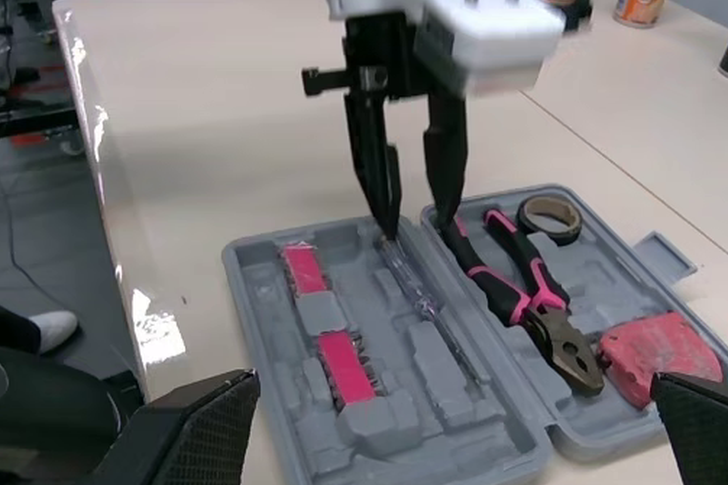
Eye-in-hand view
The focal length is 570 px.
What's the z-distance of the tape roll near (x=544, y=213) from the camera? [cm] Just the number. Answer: 40.1
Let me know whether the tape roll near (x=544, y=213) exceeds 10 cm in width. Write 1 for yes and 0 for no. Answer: 0
